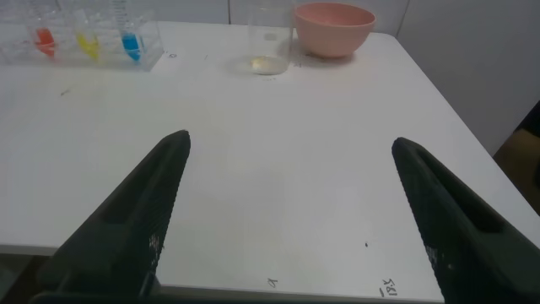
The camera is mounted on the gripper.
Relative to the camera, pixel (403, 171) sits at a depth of 4.2 inches.
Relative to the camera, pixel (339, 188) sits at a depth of 11.3 inches.
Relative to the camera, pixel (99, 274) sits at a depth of 2.3 inches.
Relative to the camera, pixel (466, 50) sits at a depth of 26.0 inches.
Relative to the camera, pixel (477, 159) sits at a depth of 13.0 inches.
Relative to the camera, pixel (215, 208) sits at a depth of 10.4 inches.
